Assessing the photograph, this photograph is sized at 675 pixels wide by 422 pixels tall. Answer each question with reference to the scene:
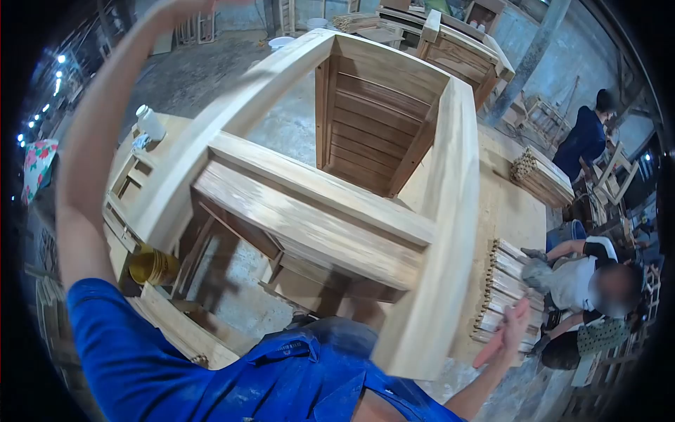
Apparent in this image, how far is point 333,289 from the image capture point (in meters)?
0.652

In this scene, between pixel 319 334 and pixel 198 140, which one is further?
pixel 319 334

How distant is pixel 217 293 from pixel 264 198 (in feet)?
4.862

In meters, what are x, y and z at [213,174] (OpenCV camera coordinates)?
(-0.118, -0.028, 0.170)

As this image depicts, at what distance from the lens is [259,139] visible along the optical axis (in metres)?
1.712

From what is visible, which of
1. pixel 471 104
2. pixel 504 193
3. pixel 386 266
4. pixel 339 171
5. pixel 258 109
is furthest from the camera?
pixel 504 193

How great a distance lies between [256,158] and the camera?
16.8 cm

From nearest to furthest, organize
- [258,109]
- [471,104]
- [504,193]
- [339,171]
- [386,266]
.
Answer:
[386,266] → [258,109] → [471,104] → [339,171] → [504,193]

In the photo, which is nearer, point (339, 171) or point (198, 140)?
point (198, 140)

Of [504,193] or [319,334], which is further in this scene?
[504,193]

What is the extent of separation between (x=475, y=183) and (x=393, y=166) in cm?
43.9

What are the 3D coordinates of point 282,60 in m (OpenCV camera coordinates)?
(-0.082, -0.194, 0.234)

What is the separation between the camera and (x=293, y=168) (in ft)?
0.551

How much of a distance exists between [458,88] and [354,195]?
27.4 centimetres

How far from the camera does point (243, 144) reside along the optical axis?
0.558ft

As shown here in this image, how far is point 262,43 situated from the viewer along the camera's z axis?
8.042 feet

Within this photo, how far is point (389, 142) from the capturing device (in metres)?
0.550

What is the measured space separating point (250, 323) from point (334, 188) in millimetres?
1445

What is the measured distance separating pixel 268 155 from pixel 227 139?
4.7 centimetres

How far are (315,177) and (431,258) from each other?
11.2cm

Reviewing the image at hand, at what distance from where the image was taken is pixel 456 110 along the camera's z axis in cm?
24.3

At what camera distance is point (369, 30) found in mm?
1669

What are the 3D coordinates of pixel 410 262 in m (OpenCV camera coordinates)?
(0.055, 0.046, 0.166)
